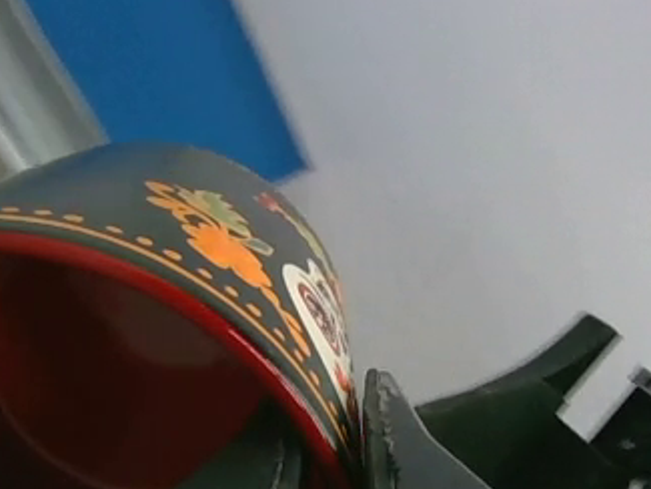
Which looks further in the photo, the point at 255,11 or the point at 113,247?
the point at 255,11

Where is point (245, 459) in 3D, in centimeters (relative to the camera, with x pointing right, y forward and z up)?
(-1.0, 9.7, -2.7)

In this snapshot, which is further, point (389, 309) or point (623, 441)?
point (389, 309)

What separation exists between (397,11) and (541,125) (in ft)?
0.610

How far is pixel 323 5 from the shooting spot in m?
0.834

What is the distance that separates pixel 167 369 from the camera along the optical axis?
19.5cm

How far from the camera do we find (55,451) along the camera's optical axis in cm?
18.6

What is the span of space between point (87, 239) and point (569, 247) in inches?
28.65

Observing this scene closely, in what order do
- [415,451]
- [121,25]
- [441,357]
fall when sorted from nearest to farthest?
[415,451]
[121,25]
[441,357]

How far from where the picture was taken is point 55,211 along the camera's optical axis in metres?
0.108

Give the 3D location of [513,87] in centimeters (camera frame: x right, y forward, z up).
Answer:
(18.3, 76.9, 15.3)

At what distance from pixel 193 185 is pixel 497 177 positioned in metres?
0.681

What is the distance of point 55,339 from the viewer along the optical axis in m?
0.187

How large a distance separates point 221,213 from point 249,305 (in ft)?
0.096

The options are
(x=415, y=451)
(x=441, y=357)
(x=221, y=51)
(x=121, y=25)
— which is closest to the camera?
(x=415, y=451)

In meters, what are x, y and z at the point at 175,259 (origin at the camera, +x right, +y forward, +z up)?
(-0.021, 0.110, -0.002)

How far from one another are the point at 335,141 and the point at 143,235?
0.756 m

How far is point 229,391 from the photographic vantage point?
19.3cm

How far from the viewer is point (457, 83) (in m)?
0.791

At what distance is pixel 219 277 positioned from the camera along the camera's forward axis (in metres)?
0.113

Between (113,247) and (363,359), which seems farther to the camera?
(363,359)

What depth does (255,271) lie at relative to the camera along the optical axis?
0.124 metres

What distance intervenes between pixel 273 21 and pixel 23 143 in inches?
14.02
